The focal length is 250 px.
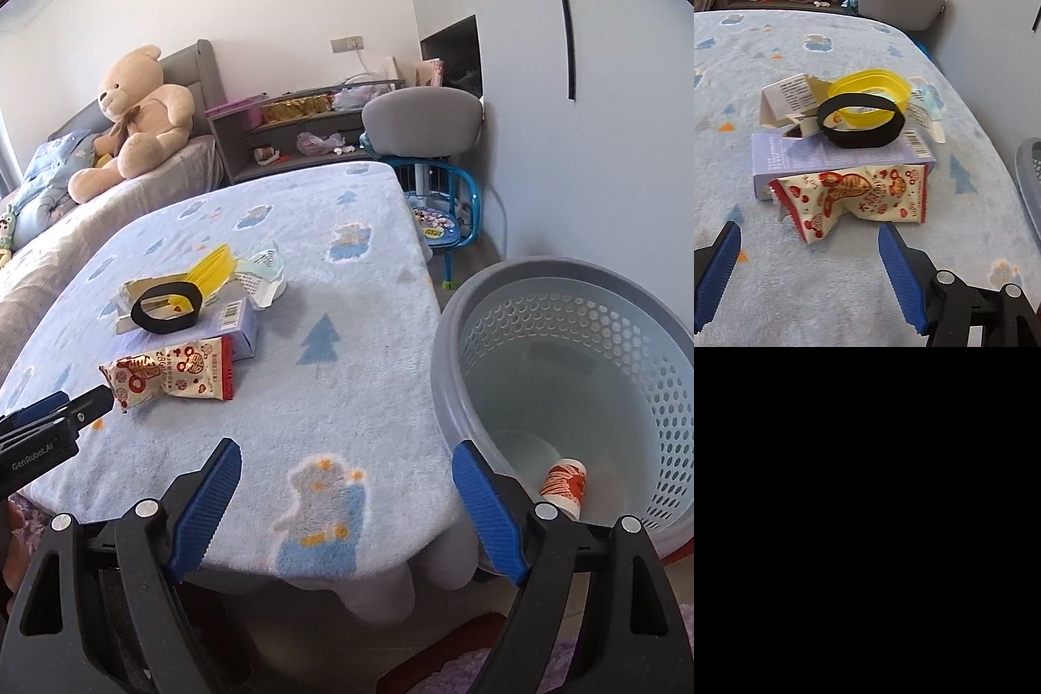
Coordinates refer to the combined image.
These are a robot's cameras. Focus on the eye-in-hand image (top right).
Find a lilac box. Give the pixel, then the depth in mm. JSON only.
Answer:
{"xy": [832, 156], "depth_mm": 181}

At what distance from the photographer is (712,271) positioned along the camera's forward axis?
0.225ft

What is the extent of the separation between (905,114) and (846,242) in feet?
0.418

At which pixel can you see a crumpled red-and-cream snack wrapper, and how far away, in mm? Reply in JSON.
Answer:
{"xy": [849, 201], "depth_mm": 180}

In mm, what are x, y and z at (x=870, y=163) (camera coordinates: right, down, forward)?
(2, -8, 187)

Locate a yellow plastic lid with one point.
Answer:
(868, 91)

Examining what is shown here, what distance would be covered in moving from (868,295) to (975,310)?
97mm

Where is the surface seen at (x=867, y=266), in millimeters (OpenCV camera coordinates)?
(2, 65, 169)

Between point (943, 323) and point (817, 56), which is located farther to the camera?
point (817, 56)

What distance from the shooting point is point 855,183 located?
162mm

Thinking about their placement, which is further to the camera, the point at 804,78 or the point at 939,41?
the point at 939,41

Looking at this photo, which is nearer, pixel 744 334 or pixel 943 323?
pixel 943 323

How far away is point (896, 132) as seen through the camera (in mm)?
200

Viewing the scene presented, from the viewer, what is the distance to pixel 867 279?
0.531 ft

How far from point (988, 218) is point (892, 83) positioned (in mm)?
164

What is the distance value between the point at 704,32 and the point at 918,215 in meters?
0.483

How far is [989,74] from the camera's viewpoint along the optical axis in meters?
0.692

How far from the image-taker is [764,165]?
159 millimetres

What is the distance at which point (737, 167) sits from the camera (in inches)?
7.39

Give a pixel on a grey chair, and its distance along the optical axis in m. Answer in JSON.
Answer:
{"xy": [900, 1], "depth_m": 0.778}

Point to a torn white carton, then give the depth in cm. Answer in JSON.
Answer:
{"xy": [788, 99], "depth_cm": 16.8}

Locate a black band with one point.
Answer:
[860,120]

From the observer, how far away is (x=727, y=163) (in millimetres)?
187
